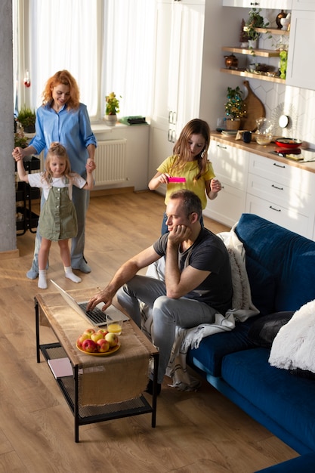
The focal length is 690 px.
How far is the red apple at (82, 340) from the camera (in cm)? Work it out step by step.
Endpoints: (88, 333), (77, 346)
Physical size ≈ 8.2 cm
Size in pixels = sqrt((88 - 77)^2 + (346 - 333)^2) = 17 px
Depth = focal length * physical size / size in pixels = 690 * 8.2 / 17 = 332.8 cm
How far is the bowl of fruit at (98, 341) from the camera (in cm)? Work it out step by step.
Endpoints: (76, 344), (118, 340)
Physical size ≈ 21.0 cm
Size in pixels = sqrt((118 - 76)^2 + (344 - 340)^2) = 42 px
Depth = focal length * physical size / size in pixels = 690 * 21.0 / 42 = 345.0 cm
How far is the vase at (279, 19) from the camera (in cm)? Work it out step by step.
Endpoints: (283, 10), (277, 28)
Physical size ≈ 18.1 cm
Size in pixels = sqrt((283 - 277)^2 + (28 - 10)^2) = 19 px
Depth = focal length * physical size / size in pixels = 690 * 18.1 / 19 = 657.3 cm
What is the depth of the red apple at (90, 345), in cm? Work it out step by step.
Endpoints: (82, 345), (96, 345)
Physical size ≈ 7.1 cm
Size in pixels = 96 - 82 = 14 px
Depth = focal length * physical size / size in pixels = 690 * 7.1 / 14 = 349.9 cm
